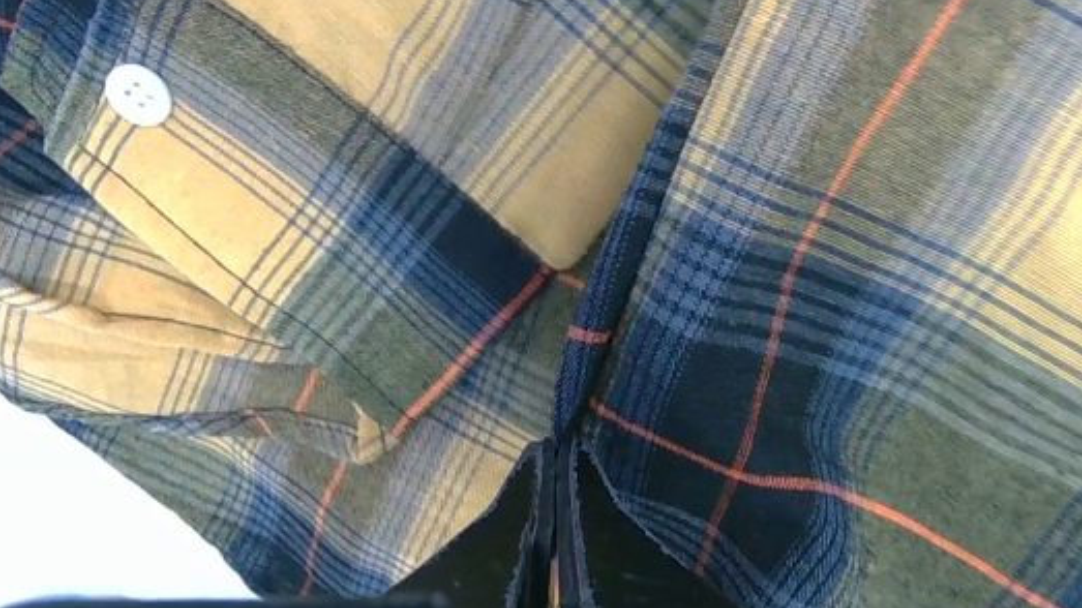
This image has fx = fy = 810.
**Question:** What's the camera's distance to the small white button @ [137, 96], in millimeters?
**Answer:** Depth: 162 millimeters.

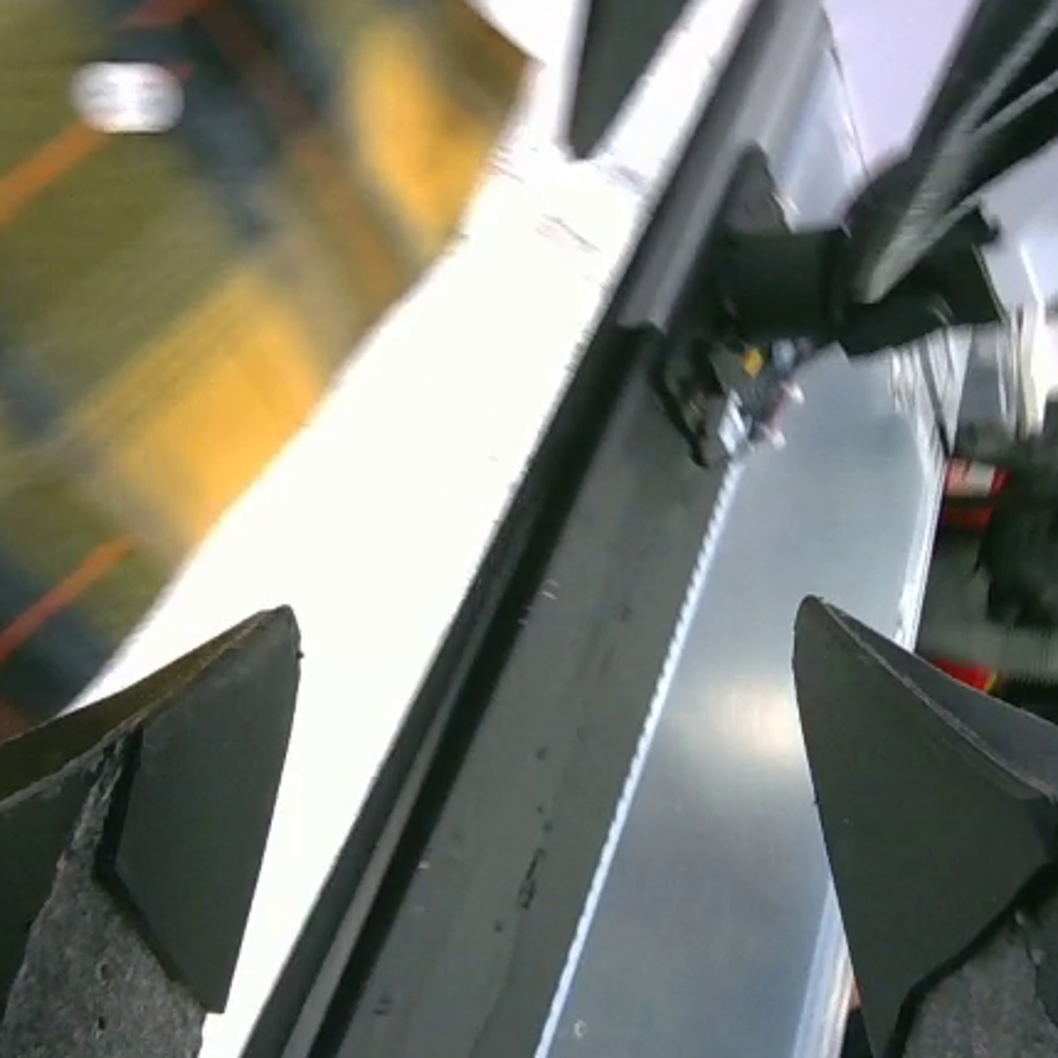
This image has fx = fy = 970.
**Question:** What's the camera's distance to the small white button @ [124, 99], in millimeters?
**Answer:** Depth: 188 millimeters.

